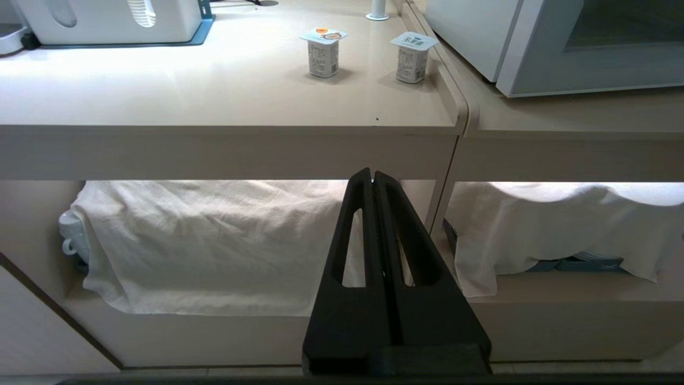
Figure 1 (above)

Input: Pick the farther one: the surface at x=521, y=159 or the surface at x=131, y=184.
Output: The more distant is the surface at x=131, y=184.
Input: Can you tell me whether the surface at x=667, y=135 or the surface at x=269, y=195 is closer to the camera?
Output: The surface at x=667, y=135, it seems.
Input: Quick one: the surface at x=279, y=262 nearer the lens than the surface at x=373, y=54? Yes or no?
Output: No.
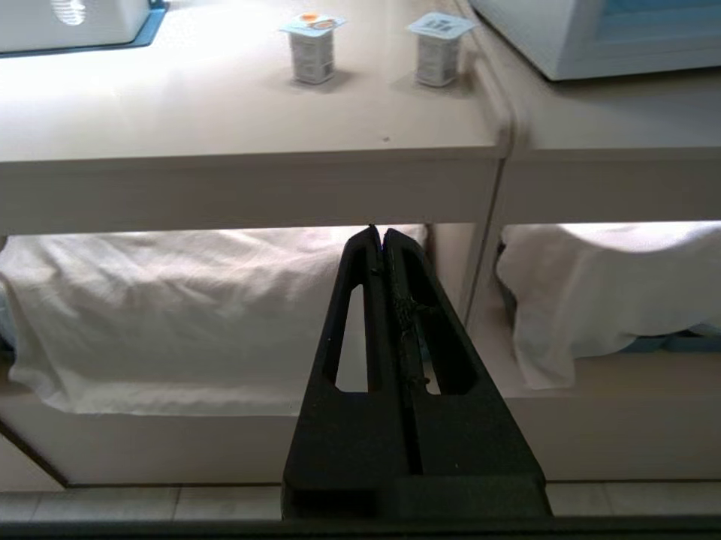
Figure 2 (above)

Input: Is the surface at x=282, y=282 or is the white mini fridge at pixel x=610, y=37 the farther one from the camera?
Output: That would be the surface at x=282, y=282.
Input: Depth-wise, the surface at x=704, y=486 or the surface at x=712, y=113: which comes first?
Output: The surface at x=712, y=113.
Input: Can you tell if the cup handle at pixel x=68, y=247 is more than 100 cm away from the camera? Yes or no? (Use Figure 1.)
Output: No.
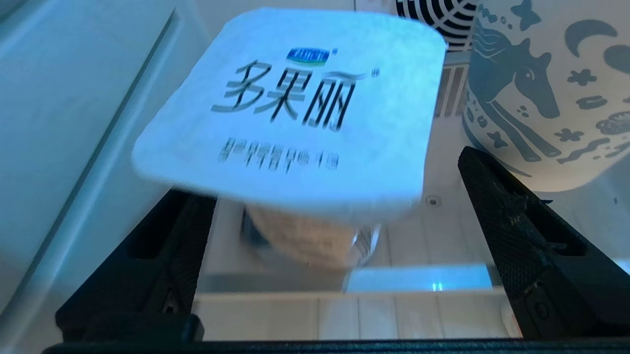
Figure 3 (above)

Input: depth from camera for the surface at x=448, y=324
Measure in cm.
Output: Its depth is about 22.4 cm.
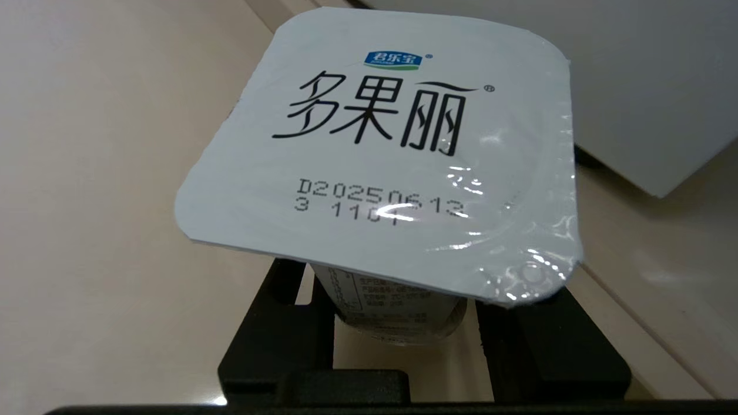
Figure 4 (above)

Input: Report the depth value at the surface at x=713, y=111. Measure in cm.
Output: Somewhere near 12.1 cm.
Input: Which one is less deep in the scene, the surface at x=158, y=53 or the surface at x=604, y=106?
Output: That's the surface at x=604, y=106.
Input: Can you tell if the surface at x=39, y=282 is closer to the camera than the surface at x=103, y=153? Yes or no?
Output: Yes.
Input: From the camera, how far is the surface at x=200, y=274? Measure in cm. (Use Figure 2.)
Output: Looks like 79.9 cm.
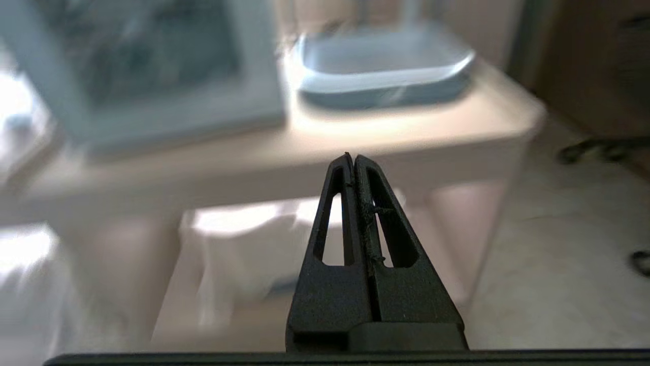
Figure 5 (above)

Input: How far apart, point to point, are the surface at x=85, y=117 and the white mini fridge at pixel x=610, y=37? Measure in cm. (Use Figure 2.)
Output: Roughly 57.8 cm in a straight line.
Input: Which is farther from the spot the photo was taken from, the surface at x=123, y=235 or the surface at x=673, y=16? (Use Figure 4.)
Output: The surface at x=123, y=235 is the farther one.
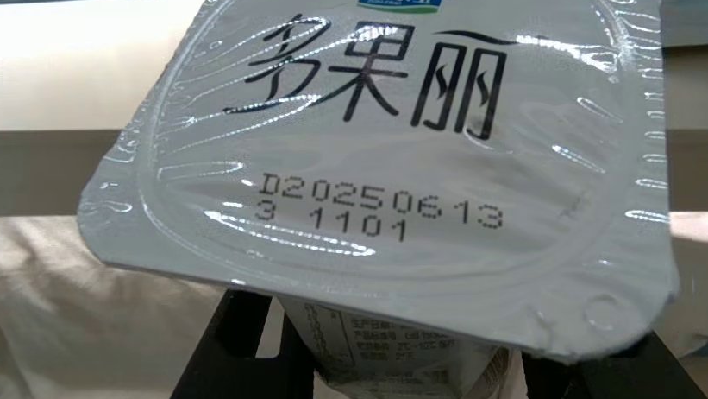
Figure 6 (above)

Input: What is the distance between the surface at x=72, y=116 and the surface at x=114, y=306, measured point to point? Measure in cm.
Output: About 39.7 cm, straight-line.
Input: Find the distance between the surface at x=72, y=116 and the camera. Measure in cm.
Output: Its depth is about 48.2 cm.
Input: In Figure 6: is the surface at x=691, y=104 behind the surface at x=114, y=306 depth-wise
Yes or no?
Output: No.
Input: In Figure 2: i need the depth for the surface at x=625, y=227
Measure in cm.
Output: I'd estimate 76.9 cm.
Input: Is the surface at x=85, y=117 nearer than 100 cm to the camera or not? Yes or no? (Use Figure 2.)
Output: Yes.
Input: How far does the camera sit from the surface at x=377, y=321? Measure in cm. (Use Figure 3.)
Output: Roughly 23.4 cm from the viewpoint.
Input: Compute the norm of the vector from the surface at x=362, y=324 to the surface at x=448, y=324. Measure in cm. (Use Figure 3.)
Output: The distance is about 6.1 cm.
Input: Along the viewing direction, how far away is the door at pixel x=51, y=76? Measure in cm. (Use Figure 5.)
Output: Depth: 47.9 cm.
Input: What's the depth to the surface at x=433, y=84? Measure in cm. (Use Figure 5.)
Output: Its depth is about 60.1 cm.
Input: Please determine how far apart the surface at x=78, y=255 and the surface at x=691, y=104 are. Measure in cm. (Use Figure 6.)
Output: It comes to 74.5 cm.
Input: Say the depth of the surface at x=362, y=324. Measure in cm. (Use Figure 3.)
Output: Looks like 23.6 cm.
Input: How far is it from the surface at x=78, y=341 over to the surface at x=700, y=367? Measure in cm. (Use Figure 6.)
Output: I get 93.7 cm.
